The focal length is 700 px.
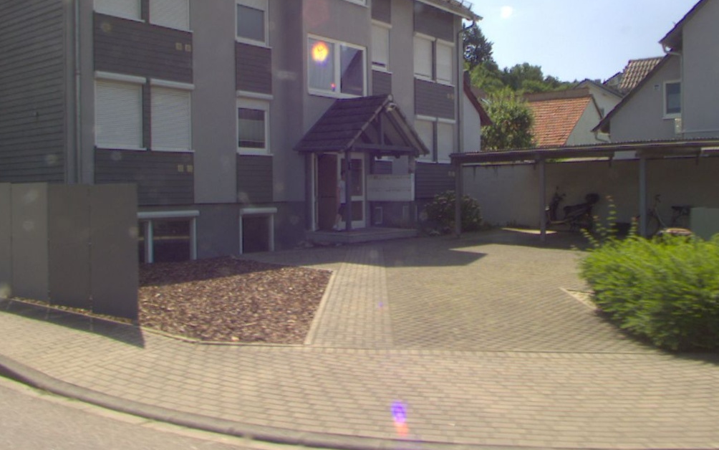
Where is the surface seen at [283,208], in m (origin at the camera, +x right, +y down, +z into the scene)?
(-1.97, -0.43, 18.34)

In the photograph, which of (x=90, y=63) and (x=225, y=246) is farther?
(x=225, y=246)

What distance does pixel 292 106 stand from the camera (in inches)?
715

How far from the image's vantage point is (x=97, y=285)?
798 cm

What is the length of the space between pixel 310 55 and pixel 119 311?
1172 cm

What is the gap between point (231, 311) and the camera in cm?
862

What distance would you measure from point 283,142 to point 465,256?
5.97 meters

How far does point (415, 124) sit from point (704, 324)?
16804 mm

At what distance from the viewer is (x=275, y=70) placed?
17.9 meters

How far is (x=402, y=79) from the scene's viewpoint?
2231cm

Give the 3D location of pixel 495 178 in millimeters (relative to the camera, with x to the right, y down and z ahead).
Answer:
(4708, -1545, 24366)

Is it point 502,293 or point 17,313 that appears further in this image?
point 502,293

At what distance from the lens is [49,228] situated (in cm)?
852

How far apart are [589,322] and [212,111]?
10.8 m

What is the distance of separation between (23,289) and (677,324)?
24.9 feet

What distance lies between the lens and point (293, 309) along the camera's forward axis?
8.63m

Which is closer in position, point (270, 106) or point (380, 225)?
point (270, 106)

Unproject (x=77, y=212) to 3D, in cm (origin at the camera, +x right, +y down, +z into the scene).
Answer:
(-328, -14, 814)

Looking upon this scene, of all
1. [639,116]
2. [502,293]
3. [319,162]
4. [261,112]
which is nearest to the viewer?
[502,293]

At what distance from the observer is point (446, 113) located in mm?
24435

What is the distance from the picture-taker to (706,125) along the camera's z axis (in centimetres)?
2489

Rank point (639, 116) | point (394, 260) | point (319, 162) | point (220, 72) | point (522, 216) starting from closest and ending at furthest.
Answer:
point (394, 260) → point (220, 72) → point (319, 162) → point (522, 216) → point (639, 116)

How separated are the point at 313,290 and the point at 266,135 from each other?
27.7 ft
